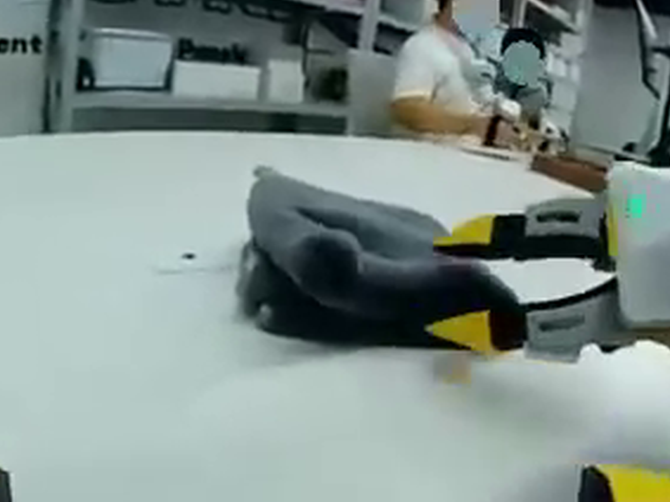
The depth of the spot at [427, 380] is 31 centimetres.
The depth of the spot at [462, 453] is 25 centimetres.
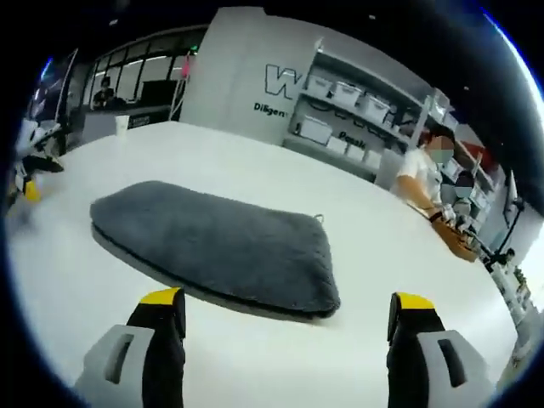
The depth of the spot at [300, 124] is 207 centimetres.
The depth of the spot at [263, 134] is 248 centimetres.
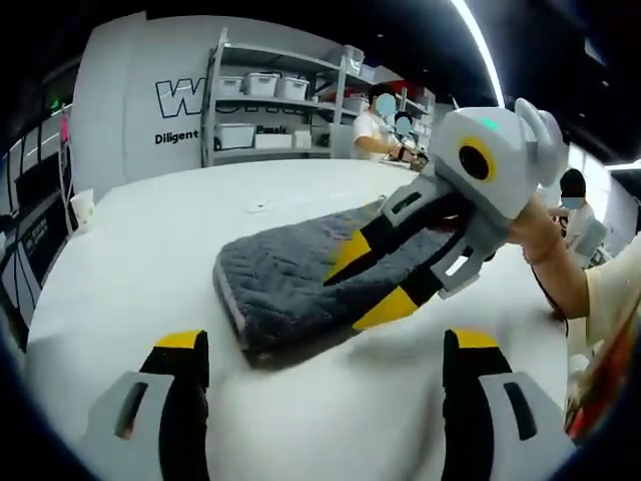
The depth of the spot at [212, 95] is 134 centimetres.
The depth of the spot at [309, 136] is 254 centimetres.
